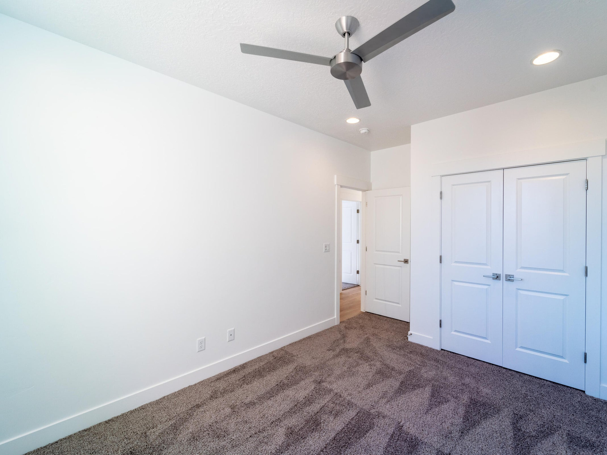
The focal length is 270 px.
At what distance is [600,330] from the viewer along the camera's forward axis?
6.93 feet

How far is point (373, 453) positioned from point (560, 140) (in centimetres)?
298

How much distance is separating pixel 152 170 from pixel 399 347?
3172mm

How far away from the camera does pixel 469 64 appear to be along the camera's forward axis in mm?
2012

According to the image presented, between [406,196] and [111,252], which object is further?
[406,196]

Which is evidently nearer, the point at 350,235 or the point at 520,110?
the point at 520,110

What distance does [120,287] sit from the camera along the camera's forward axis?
2105 millimetres

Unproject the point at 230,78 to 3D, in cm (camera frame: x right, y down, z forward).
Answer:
(-62, -129, 231)

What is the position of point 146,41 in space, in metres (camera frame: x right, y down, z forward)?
(-1.08, -1.28, 1.88)

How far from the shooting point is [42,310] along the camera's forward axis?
1.82 m

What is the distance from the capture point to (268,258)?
304 centimetres

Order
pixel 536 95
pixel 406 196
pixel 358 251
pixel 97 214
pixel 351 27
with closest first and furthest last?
1. pixel 351 27
2. pixel 97 214
3. pixel 536 95
4. pixel 406 196
5. pixel 358 251

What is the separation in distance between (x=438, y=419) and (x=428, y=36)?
271 cm

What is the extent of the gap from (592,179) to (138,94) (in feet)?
12.5

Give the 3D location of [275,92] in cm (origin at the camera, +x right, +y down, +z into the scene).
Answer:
(-26, -128, 252)

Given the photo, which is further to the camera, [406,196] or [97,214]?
[406,196]

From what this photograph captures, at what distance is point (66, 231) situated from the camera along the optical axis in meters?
1.90

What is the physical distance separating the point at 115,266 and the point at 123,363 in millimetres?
756

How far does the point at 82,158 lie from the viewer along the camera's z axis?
1.95 m

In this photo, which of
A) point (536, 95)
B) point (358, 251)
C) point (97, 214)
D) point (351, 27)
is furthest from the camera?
point (358, 251)

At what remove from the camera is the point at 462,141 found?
113 inches

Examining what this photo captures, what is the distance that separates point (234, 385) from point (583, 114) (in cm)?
389

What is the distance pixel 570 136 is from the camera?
2.25m
